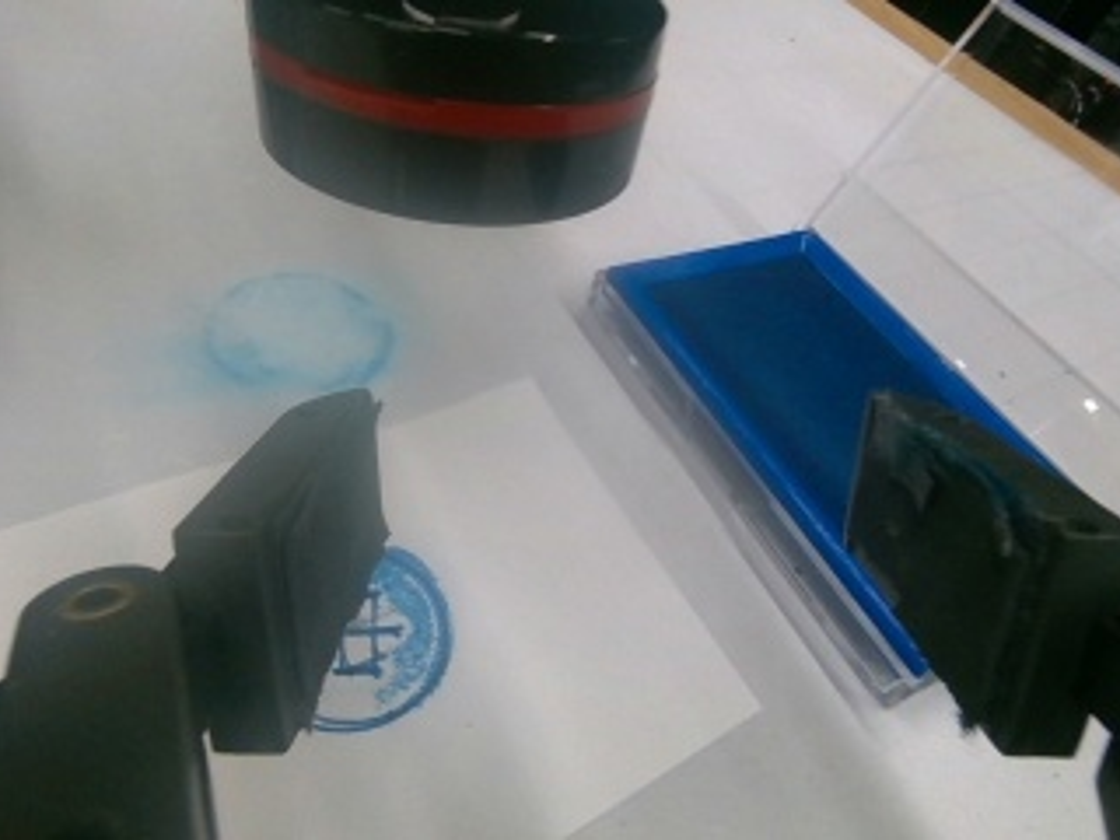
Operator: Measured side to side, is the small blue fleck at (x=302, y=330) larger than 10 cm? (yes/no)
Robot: no
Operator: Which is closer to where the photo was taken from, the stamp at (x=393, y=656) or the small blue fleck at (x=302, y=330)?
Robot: Looks like the stamp.
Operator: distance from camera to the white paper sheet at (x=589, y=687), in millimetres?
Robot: 159 mm or so.
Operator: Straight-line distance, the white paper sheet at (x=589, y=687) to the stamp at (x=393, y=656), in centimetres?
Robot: I get 4.1 cm.
